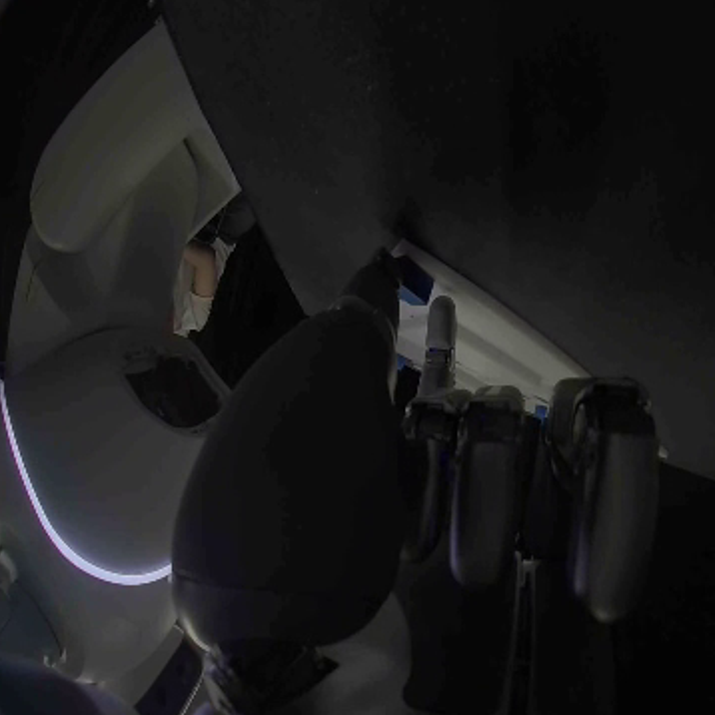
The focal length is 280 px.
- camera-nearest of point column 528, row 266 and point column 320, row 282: point column 528, row 266
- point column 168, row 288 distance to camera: 287 millimetres
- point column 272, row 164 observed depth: 106 millimetres
